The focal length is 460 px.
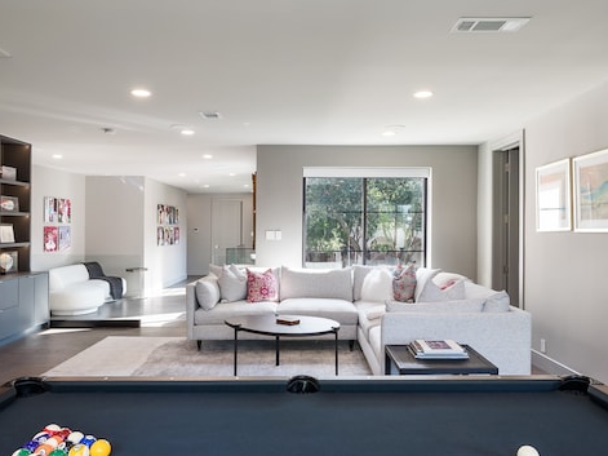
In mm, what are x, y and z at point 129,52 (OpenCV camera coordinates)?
(-1061, -1068, 2862)

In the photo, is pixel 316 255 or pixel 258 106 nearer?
pixel 258 106

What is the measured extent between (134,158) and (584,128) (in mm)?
5850

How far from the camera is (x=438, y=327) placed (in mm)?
3110

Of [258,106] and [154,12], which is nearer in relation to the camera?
[154,12]

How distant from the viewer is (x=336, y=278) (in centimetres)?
565

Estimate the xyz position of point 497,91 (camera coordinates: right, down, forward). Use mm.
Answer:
(1521, -1070, 3614)

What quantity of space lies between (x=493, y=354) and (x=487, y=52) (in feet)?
6.51

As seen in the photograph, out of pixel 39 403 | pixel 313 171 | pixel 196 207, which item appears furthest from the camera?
pixel 196 207

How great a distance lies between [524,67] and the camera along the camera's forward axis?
3091mm

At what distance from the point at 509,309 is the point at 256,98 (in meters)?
2.58

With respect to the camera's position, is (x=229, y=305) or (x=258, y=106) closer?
(x=258, y=106)

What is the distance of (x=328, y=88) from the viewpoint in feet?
11.7

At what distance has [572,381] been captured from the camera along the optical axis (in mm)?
1692

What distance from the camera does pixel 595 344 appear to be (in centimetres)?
346

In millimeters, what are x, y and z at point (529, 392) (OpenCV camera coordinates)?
(855, 620, 1701)

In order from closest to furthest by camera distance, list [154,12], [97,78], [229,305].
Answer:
[154,12], [97,78], [229,305]

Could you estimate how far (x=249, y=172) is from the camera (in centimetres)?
873

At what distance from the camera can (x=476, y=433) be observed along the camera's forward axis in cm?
132

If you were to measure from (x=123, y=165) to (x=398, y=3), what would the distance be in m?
6.64

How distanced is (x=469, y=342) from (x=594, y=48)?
200cm

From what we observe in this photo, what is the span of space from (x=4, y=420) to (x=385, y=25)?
240cm

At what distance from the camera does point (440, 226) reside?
6045 mm
